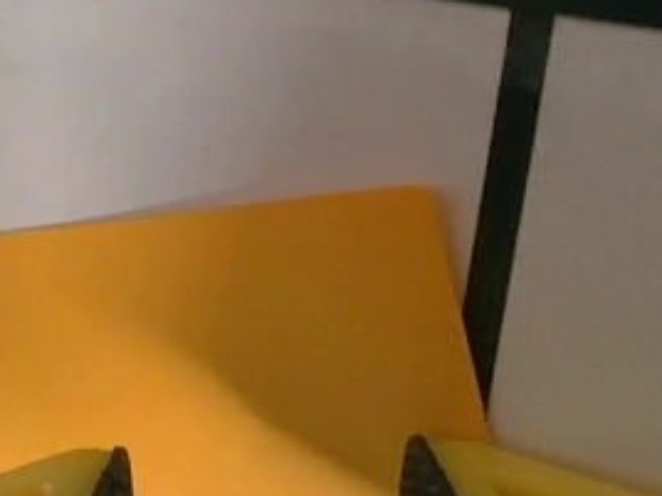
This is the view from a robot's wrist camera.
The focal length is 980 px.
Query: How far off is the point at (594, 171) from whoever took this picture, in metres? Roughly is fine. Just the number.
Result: 0.08
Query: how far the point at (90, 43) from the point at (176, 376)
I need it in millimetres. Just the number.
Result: 40
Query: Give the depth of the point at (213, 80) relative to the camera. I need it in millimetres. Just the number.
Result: 102
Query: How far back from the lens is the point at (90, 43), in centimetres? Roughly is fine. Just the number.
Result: 11
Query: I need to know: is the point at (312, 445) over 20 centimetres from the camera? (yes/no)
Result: no
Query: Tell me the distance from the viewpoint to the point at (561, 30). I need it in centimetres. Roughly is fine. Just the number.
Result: 8
